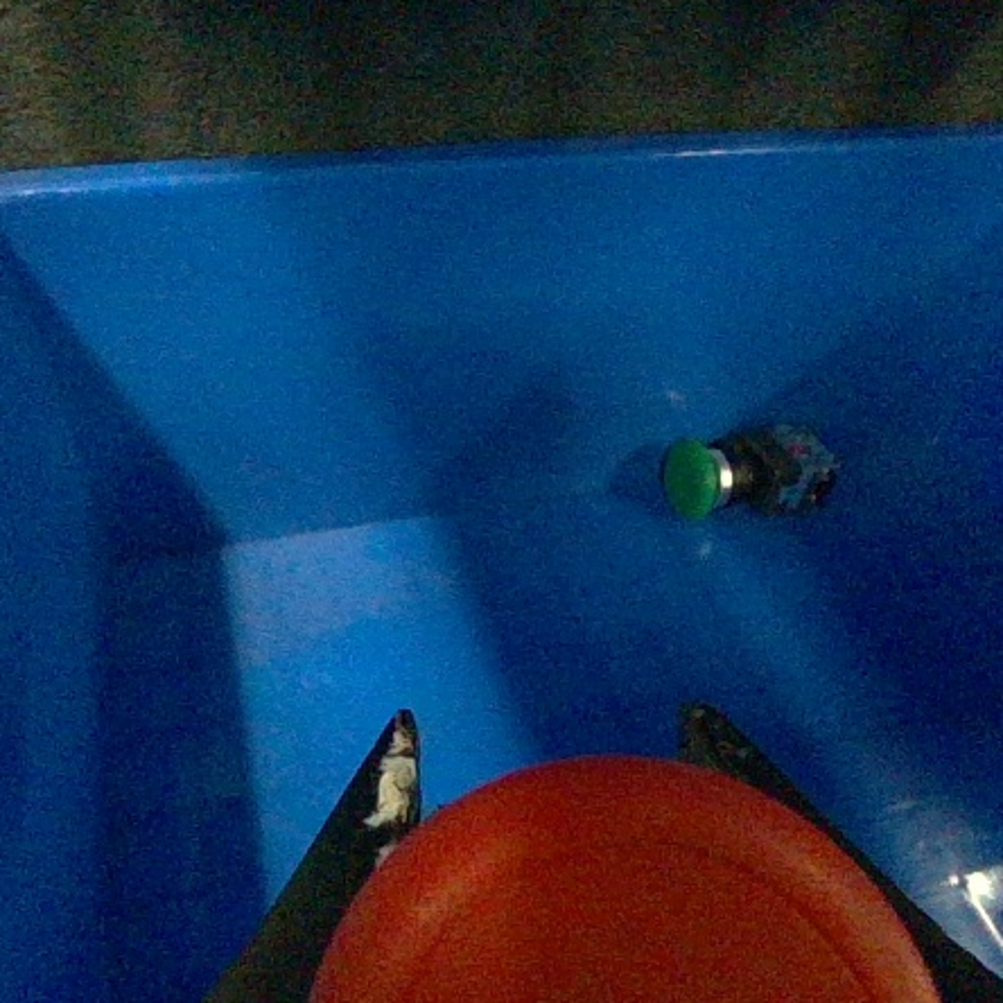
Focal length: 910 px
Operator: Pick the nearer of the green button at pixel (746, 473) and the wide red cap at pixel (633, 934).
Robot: wide red cap
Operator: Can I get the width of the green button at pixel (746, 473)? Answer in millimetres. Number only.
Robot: 37
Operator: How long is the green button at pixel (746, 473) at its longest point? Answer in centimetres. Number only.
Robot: 8.1
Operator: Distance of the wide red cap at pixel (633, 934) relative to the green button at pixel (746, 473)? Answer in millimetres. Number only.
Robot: 379
